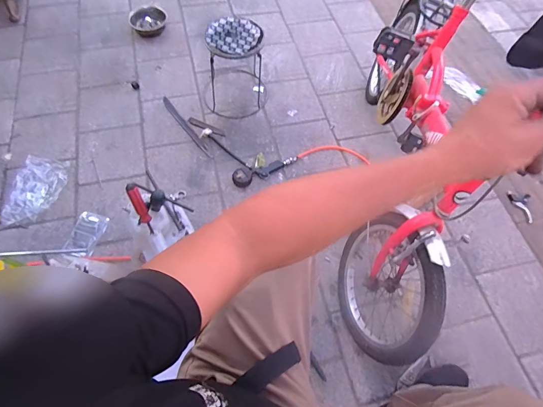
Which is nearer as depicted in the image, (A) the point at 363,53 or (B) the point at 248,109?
(B) the point at 248,109

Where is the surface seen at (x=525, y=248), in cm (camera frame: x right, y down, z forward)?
(86.7, 15.3, 120.9)

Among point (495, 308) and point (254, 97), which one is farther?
point (254, 97)

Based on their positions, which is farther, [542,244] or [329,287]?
[542,244]

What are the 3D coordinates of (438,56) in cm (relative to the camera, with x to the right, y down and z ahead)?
(47.3, -41.8, 99.1)

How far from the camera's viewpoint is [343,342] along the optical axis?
3.353 feet

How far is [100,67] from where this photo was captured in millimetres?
1479

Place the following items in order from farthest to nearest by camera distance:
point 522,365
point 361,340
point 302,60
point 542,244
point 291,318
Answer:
point 302,60
point 542,244
point 522,365
point 361,340
point 291,318

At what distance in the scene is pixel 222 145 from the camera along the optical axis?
1.325 meters

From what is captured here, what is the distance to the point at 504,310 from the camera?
43.08 inches

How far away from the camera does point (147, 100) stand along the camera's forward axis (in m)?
1.404

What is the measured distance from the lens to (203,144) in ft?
4.324

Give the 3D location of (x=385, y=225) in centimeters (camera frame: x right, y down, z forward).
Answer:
(30.6, 6.1, 93.4)

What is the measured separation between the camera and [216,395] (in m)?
0.307

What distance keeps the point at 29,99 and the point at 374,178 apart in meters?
1.567

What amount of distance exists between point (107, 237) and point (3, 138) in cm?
63.4

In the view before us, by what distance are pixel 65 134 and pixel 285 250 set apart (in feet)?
4.283

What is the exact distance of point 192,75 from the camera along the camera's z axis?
1484 millimetres

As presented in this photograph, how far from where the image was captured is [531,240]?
49.92 inches

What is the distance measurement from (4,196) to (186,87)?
2.613 feet

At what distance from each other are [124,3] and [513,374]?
2208 mm

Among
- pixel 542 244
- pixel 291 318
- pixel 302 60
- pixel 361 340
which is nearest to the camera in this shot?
pixel 291 318

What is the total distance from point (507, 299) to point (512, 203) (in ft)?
1.230
